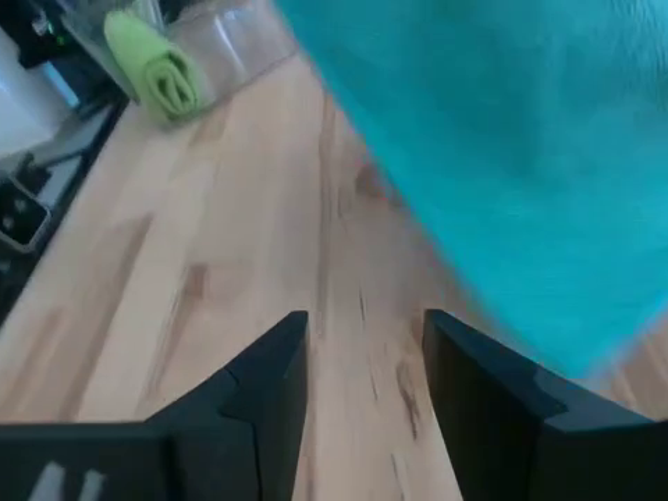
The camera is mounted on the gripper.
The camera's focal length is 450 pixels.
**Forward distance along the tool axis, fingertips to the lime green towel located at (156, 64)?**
29.2 centimetres

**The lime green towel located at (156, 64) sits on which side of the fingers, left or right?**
Left

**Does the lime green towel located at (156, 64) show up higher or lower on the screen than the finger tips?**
Higher

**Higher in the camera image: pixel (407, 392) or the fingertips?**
The fingertips

